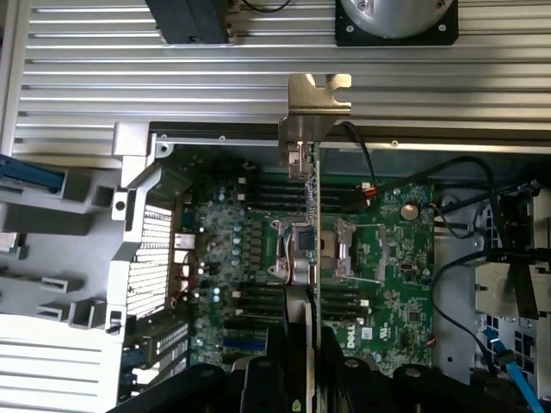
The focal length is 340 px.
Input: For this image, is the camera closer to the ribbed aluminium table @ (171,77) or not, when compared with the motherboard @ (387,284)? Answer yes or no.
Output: no
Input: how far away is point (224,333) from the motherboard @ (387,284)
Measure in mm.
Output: around 203 millimeters
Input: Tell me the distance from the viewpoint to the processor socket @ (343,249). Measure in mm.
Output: around 398 millimeters
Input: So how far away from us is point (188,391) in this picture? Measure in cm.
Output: around 9 centimeters
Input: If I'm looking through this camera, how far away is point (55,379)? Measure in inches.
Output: around 17 inches
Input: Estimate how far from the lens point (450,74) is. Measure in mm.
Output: around 439 millimeters
